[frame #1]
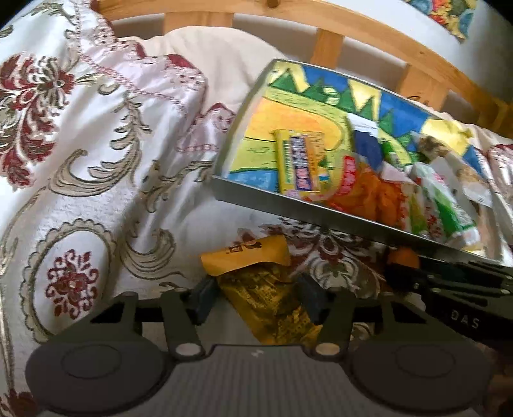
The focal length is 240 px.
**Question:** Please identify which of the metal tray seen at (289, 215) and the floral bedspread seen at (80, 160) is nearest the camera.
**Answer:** floral bedspread

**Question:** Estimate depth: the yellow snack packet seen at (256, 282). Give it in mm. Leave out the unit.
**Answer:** 146

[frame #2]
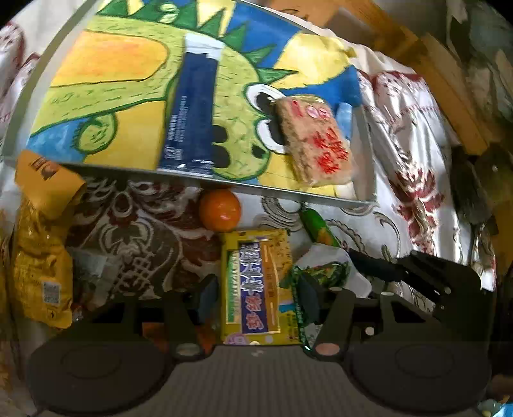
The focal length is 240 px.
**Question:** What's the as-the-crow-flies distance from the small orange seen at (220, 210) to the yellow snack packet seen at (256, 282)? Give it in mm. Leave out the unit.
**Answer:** 61

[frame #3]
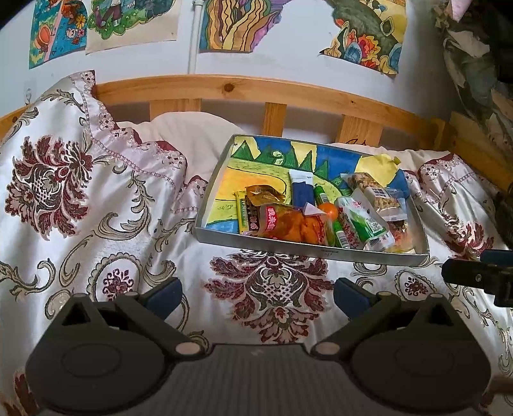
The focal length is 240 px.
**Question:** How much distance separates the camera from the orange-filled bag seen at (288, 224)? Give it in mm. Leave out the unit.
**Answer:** 308

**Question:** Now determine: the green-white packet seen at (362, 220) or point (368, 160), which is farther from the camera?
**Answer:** point (368, 160)

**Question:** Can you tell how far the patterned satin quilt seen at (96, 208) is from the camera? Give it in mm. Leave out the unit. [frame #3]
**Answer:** 284

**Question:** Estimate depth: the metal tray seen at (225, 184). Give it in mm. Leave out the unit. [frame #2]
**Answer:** 173

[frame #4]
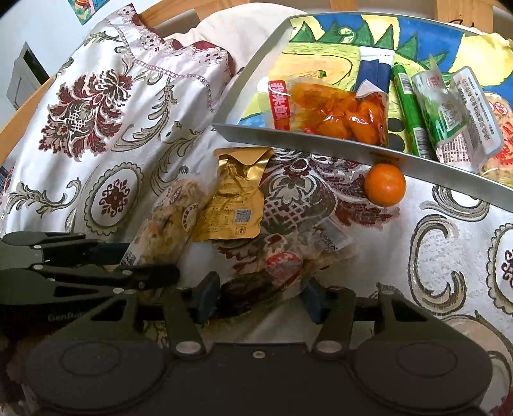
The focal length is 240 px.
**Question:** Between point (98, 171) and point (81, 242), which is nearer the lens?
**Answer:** point (81, 242)

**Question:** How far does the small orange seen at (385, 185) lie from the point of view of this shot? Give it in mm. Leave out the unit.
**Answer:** 159

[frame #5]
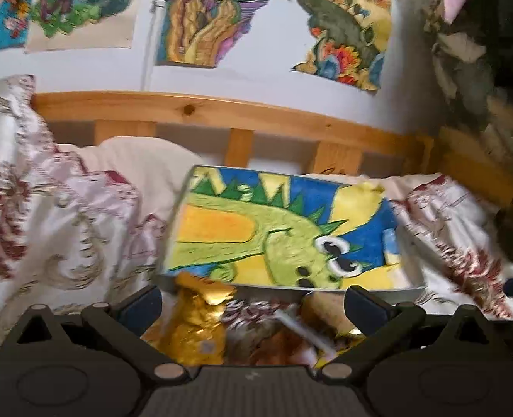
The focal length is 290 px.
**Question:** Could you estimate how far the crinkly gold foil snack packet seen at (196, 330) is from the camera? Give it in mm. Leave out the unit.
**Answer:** 251

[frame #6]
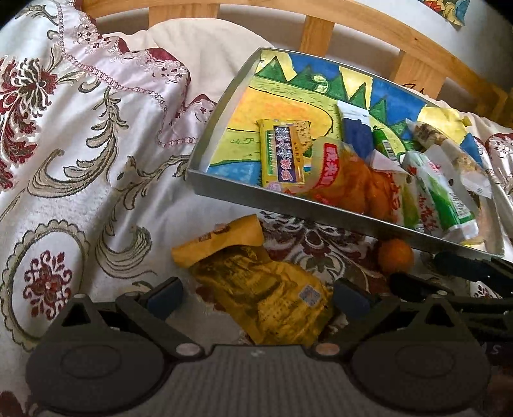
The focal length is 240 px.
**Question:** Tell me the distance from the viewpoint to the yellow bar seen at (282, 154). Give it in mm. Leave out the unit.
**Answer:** 215

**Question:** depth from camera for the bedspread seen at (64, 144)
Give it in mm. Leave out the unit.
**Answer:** 139

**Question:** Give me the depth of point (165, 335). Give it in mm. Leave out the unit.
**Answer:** 65

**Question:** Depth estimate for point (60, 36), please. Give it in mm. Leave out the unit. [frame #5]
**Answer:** 412

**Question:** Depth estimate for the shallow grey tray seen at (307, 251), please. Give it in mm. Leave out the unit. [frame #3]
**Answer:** 317

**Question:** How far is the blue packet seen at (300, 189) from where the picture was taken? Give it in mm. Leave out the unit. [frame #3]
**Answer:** 399

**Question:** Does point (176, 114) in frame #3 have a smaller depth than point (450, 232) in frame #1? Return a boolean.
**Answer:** false

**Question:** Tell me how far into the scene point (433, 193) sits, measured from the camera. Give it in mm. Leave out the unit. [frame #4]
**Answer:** 157

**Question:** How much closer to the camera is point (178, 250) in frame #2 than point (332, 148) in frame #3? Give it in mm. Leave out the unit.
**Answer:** 297

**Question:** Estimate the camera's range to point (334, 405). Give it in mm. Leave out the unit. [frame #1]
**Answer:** 38

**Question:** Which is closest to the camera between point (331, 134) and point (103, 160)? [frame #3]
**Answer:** point (103, 160)

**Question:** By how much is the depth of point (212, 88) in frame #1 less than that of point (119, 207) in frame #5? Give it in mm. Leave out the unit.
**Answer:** 76

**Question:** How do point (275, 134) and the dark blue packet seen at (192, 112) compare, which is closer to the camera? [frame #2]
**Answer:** dark blue packet seen at (192, 112)

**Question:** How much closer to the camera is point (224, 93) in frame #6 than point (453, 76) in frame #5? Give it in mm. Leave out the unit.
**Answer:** 295

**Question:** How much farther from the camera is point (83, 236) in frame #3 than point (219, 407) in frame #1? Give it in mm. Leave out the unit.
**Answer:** 203

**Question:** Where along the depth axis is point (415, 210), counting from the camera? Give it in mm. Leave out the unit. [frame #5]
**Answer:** 491

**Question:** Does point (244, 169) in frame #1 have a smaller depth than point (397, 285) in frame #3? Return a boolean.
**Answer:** true

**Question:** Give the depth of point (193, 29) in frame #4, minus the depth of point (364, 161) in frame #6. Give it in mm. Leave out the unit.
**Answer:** 137

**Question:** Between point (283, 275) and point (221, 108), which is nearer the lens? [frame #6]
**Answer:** point (283, 275)

